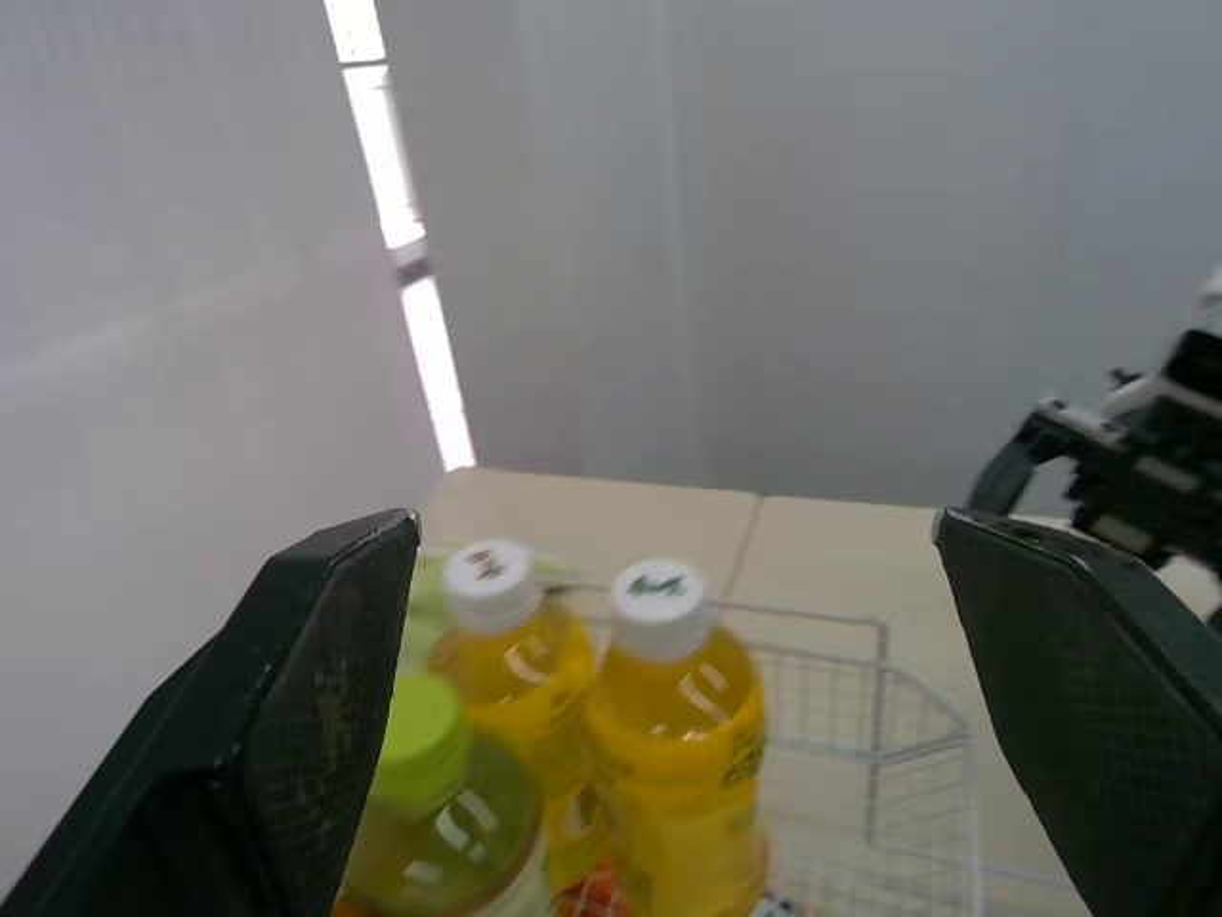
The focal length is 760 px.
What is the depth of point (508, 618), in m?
0.241
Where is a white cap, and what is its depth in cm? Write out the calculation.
Location: (663, 616)
Opposite edges: (664, 558), (664, 660)
Size in pixels = 660 - 558 = 102 px
Actual size: about 3.2 cm
Distance = focal length * actual size / size in pixels = 760 * 3.2 / 102 = 23.8 cm
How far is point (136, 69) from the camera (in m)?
0.592
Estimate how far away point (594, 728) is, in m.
0.244
